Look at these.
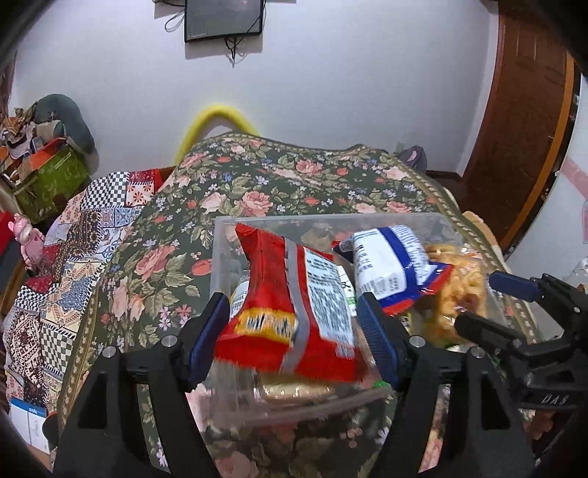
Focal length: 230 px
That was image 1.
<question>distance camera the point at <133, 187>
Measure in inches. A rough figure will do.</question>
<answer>25 inches</answer>
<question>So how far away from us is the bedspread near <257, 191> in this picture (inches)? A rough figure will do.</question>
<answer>14 inches</answer>
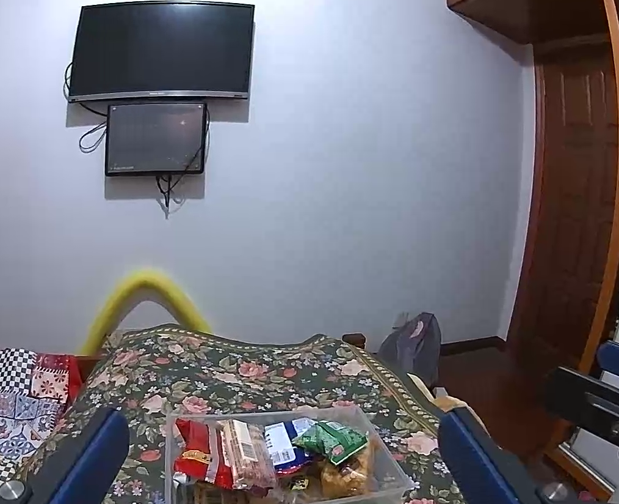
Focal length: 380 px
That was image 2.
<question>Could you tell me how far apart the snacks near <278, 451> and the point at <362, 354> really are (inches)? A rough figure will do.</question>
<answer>19 inches</answer>
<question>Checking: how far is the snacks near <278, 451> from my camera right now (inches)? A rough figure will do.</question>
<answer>14 inches</answer>
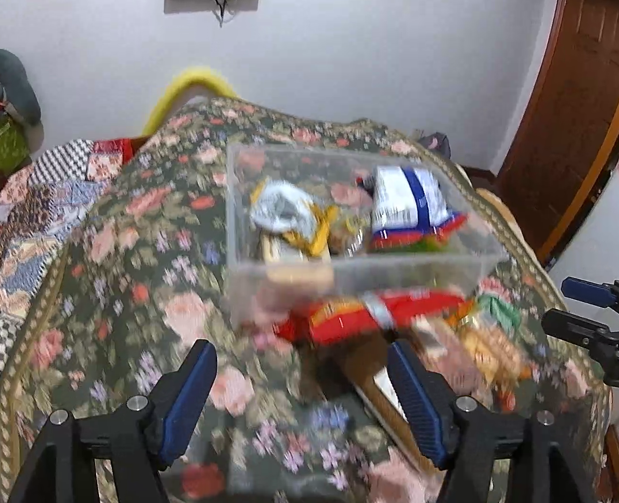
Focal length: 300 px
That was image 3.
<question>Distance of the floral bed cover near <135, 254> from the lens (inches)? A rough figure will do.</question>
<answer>10 inches</answer>
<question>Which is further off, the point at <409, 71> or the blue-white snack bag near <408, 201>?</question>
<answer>the point at <409, 71></answer>
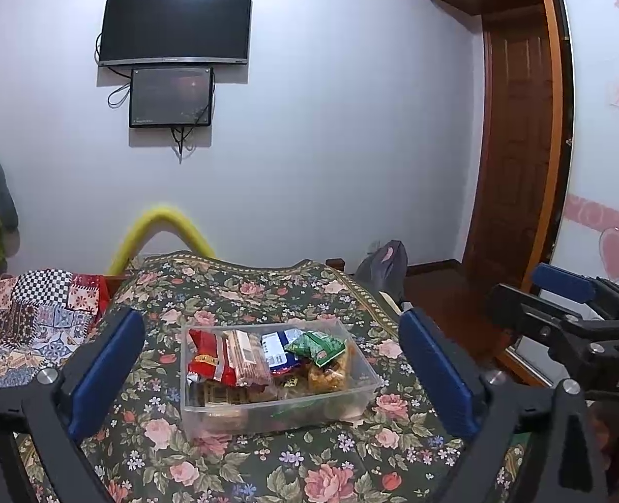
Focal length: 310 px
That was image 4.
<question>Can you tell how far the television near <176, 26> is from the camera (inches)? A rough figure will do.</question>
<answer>42 inches</answer>
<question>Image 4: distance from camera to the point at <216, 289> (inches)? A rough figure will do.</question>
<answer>28 inches</answer>
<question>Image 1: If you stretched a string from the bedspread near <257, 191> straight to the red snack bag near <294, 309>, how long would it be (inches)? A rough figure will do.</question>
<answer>11 inches</answer>
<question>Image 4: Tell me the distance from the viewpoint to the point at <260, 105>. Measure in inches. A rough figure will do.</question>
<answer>56 inches</answer>
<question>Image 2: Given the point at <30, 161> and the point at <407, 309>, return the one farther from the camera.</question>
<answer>the point at <407, 309></answer>
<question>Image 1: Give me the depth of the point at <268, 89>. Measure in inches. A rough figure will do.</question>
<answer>42 inches</answer>
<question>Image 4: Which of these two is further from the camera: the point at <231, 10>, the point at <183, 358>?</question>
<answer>the point at <231, 10></answer>
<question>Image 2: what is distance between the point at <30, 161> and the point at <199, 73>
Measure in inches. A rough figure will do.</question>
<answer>31 inches</answer>
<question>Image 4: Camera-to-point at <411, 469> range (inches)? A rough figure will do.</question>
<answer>13 inches</answer>
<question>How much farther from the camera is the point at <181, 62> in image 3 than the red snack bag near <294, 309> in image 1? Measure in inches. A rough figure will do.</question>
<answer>37 inches</answer>
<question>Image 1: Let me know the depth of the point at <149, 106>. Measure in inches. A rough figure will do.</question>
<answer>36 inches</answer>
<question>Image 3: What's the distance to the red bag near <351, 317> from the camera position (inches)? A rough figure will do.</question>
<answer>6 inches</answer>
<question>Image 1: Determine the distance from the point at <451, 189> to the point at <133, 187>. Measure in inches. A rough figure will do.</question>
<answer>90 inches</answer>
